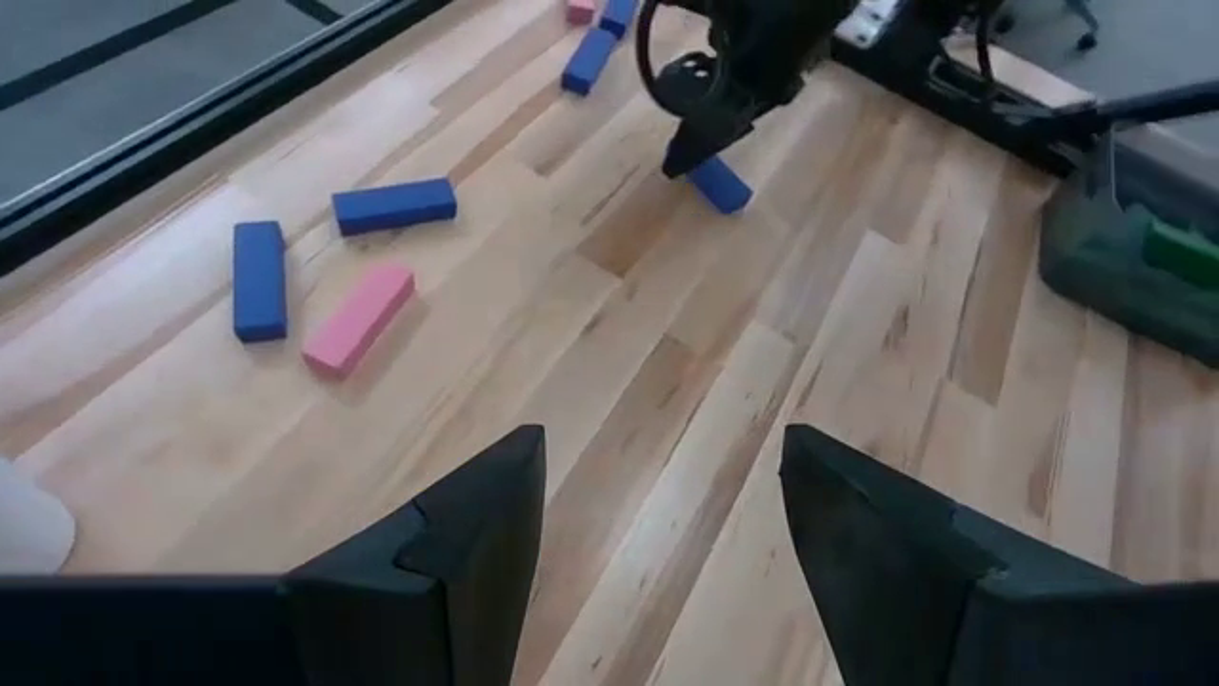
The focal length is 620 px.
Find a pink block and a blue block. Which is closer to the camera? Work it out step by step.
Pink block: at (339, 342), depth: about 34.0 cm
Blue block: at (400, 206), depth: about 39.6 cm
Compare the depths: 34.0 < 39.6
Closer: pink block
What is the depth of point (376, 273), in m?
0.37
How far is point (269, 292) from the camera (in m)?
0.35
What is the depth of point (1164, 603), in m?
0.04
